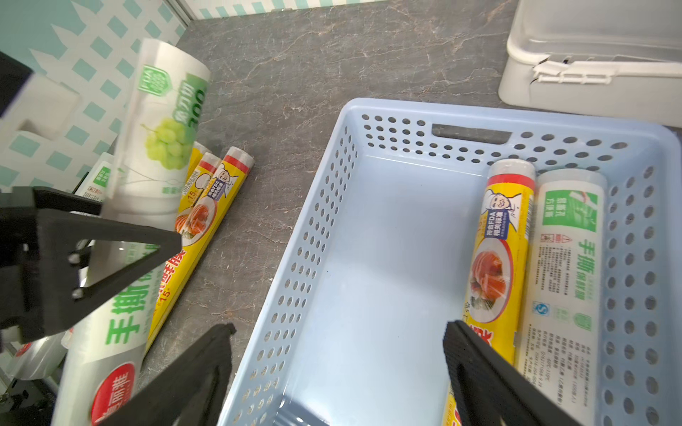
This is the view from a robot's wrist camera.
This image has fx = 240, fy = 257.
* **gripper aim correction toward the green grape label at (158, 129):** Left 12 cm; up 6 cm.
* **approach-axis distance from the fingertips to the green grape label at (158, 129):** 10 cm.
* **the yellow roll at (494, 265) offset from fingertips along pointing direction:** 10 cm.
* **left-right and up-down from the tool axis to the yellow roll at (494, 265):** Right 14 cm; down 5 cm.
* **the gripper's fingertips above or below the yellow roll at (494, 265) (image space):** Below.
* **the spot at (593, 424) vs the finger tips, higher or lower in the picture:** Lower.
